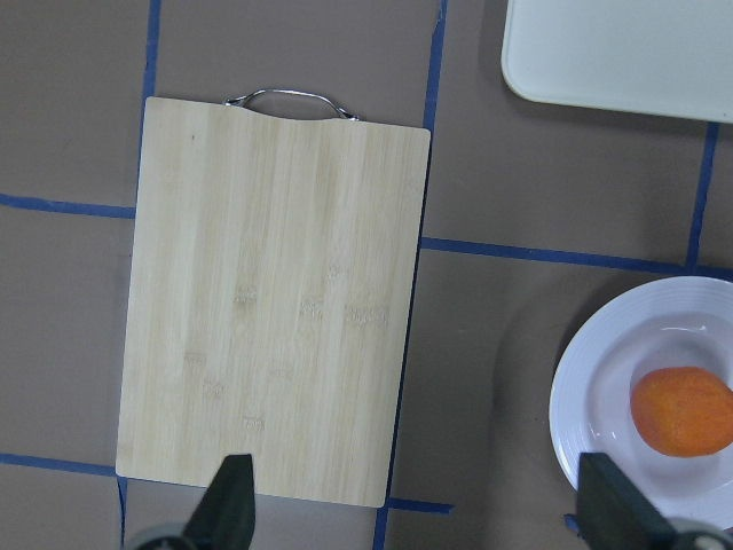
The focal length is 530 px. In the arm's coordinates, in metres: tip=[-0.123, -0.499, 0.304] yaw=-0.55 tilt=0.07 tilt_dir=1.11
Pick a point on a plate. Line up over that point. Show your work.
Plate: at (672, 321)
Spot straight below the gripper: (389, 328)
Gap right in the image ~ 0.239 m
Gap up in the image ~ 0.003 m
Image right, in the arm's axes = (cos(yaw), sin(yaw)) = (cos(-0.55), sin(-0.55)) = (0.853, -0.523)
Image up, in the arm's axes = (-sin(yaw), cos(yaw)) = (0.523, 0.853)
Move = gap right * image right + gap up * image up = 0.239 * (0.853, -0.523) + 0.003 * (0.523, 0.853) = (0.205, -0.122) m
Goal = tip + move = (-0.123, -0.499) + (0.205, -0.122) = (0.082, -0.621) m
Length of the move = sqrt(0.205**2 + (-0.122)**2) = 0.239 m
Already lined up (within 0.02 m)? 0.239 >= 0.02, so no
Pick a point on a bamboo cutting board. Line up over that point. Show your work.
Bamboo cutting board: at (278, 224)
Spot straight below the gripper: (389, 328)
Gap right in the image ~ -0.093 m
Gap up in the image ~ 0.092 m
Image right, in the arm's axes = (cos(yaw), sin(yaw)) = (cos(-0.55), sin(-0.55)) = (0.853, -0.523)
Image up, in the arm's axes = (-sin(yaw), cos(yaw)) = (0.523, 0.853)
Move = gap right * image right + gap up * image up = -0.093 * (0.853, -0.523) + 0.092 * (0.523, 0.853) = (-0.031, 0.127) m
Goal = tip + move = (-0.123, -0.499) + (-0.031, 0.127) = (-0.154, -0.372) m
Length of the move = sqrt((-0.031)**2 + 0.127**2) = 0.131 m
Already lined up (within 0.02 m)? 0.131 >= 0.02, so no
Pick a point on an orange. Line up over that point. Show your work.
Orange: at (680, 403)
Spot straight below the gripper: (389, 328)
Gap right in the image ~ 0.222 m
Gap up in the image ~ -0.055 m
Image right, in the arm's axes = (cos(yaw), sin(yaw)) = (cos(-0.55), sin(-0.55)) = (0.853, -0.523)
Image up, in the arm's axes = (-sin(yaw), cos(yaw)) = (0.523, 0.853)
Move = gap right * image right + gap up * image up = 0.222 * (0.853, -0.523) + (-0.055) * (0.523, 0.853) = (0.161, -0.163) m
Goal = tip + move = (-0.123, -0.499) + (0.161, -0.163) = (0.038, -0.662) m
Length of the move = sqrt(0.161**2 + (-0.163)**2) = 0.229 m
Already lined up (within 0.02 m)? 0.229 >= 0.02, so no
